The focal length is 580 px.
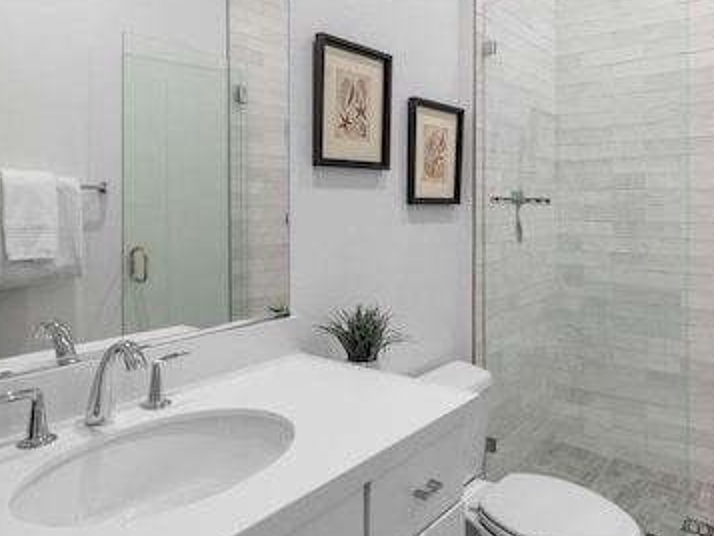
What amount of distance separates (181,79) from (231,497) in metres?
0.85

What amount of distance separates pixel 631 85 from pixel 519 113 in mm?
422

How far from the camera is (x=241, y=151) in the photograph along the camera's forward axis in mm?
1364

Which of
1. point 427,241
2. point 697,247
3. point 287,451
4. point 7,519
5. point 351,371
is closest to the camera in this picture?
point 7,519

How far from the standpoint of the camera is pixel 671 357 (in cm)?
189

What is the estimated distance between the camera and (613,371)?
203 centimetres

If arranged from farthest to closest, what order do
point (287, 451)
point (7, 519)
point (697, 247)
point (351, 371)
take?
point (697, 247), point (351, 371), point (287, 451), point (7, 519)

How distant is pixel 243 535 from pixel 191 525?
64 millimetres

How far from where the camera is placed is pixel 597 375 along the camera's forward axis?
2077 mm

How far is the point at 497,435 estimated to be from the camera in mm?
2179

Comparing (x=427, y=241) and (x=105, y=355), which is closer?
(x=105, y=355)

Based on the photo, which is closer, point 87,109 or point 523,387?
point 87,109

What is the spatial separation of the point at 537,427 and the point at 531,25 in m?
1.56

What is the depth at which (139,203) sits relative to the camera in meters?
1.19

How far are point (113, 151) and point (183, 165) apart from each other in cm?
15

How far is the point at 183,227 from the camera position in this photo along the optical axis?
4.19 ft

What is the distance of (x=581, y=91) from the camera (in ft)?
6.76

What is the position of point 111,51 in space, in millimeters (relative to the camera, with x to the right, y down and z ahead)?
(-457, -413, 1119)

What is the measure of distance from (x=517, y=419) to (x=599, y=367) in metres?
0.38

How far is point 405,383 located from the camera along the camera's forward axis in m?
1.27

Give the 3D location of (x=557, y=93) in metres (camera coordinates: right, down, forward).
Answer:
(0.79, -0.69, 2.14)

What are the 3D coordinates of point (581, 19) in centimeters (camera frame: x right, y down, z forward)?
(84, -93, 200)
